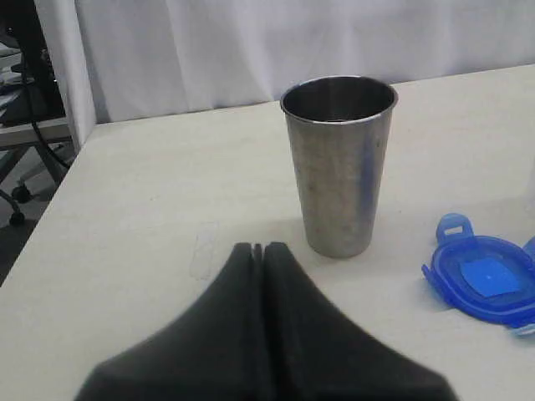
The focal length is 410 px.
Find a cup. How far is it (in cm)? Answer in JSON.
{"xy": [338, 163], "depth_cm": 30.4}
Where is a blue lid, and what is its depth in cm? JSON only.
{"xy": [485, 278], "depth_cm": 33.3}
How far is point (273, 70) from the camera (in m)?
0.672
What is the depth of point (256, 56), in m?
0.654
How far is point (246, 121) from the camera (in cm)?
64.3
